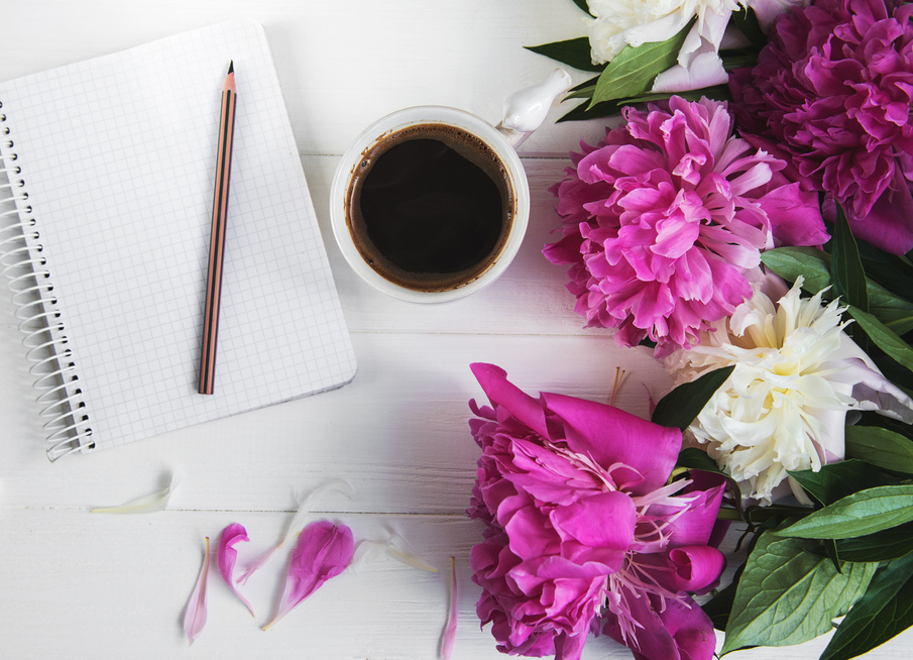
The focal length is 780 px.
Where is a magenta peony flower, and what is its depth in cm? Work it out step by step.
Location: (673, 222)
Edge pixels: (574, 293), (770, 155)
Span in pixels = √((770 - 574)² + (293 - 155)²) = 240 px
Actual span ≈ 11.0 cm
Distance from the camera = focal length × actual span / span in pixels = 780 × 11.0 / 240 = 35.8 cm
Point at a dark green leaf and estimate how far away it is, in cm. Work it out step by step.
Location: (790, 594)
Edge pixels: (727, 625), (873, 564)
Span in pixels = √((873 - 727)² + (625 - 564)²) = 158 px
Actual span ≈ 7.2 cm
Distance from the camera = focal length × actual span / span in pixels = 780 × 7.2 / 158 = 35.5 cm
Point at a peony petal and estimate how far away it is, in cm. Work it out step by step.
Location: (614, 438)
Edge pixels: (543, 403), (674, 465)
Span in pixels = √((674 - 543)² + (465 - 403)²) = 145 px
Actual span ≈ 6.6 cm
Distance from the camera = focal length × actual span / span in pixels = 780 × 6.6 / 145 = 35.5 cm
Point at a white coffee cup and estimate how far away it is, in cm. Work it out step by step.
Location: (477, 128)
Edge pixels: (352, 267), (568, 82)
Span in pixels = √((568 - 352)² + (267 - 82)²) = 284 px
Actual span ≈ 15.2 cm
Distance from the camera = focal length × actual span / span in pixels = 780 × 15.2 / 284 = 41.7 cm
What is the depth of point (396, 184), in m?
0.428
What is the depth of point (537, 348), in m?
0.448
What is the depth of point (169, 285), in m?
0.440
